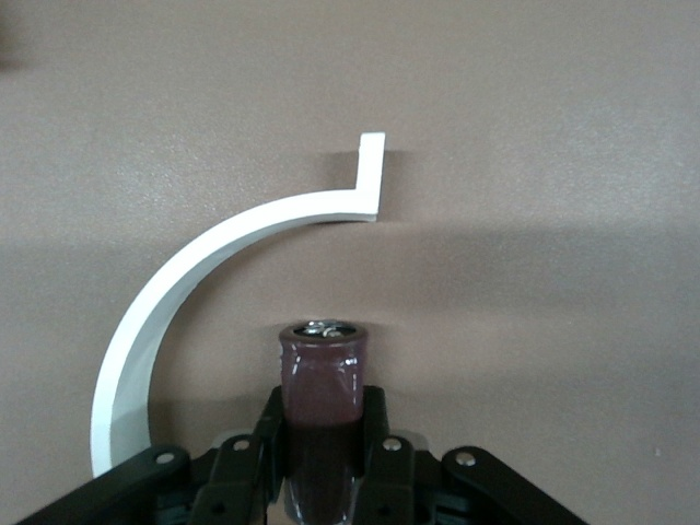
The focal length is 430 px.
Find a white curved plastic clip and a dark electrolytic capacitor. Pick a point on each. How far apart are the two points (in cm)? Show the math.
White curved plastic clip: at (120, 436), depth ~ 14.0 cm
Dark electrolytic capacitor: at (324, 352), depth ~ 13.0 cm
Offset in the image plane ~ 7.5 cm
Depth offset = 14.0 - 13.0 = 1.0 cm
Total distance = sqrt(offset in the image plane**2 + depth offset**2) = sqrt(7.5**2 + 1.0**2) = 7.6 cm
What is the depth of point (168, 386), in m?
0.158
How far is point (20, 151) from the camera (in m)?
0.151
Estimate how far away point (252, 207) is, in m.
0.152
